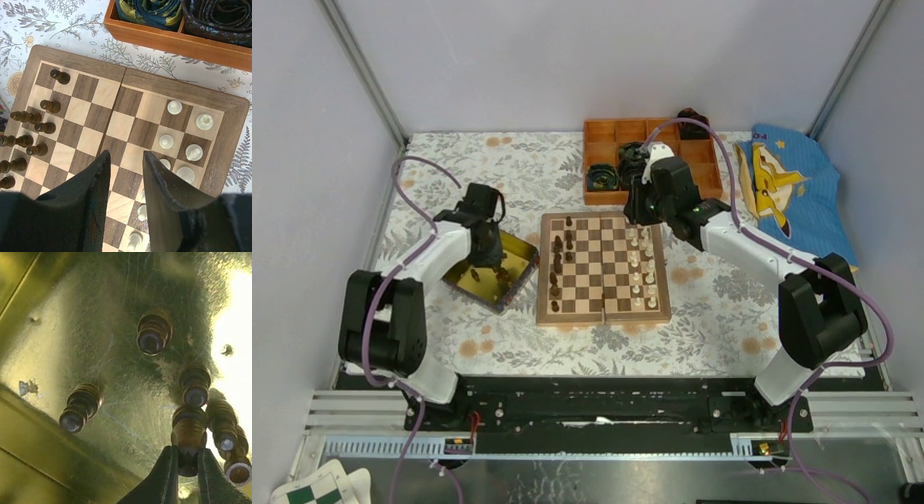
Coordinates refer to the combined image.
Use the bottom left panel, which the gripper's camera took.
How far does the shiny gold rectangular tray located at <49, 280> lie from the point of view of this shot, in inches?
approx. 6.8 in
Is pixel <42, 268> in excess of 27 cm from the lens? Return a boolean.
false
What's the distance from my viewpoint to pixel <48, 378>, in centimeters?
approx. 19.1 cm
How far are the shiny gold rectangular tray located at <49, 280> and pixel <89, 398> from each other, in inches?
approx. 2.2 in
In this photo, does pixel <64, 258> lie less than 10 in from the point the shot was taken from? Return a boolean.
true
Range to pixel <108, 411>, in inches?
approx. 7.6 in
